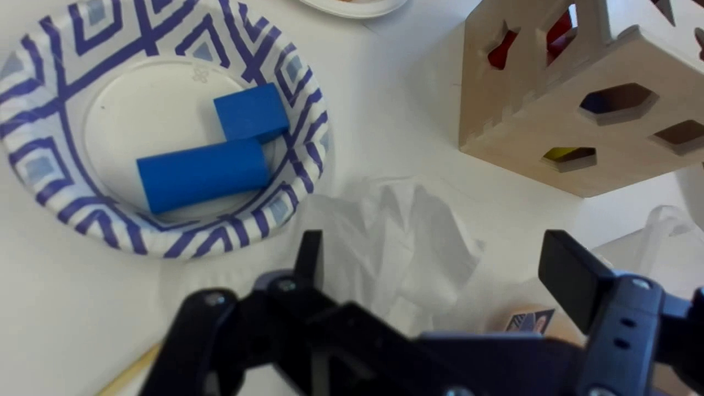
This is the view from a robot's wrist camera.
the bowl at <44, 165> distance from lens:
17.3 cm
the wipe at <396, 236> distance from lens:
19.5 cm
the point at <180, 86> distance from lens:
24.2 cm
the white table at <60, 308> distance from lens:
19.0 cm
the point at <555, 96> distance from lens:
24.3 cm
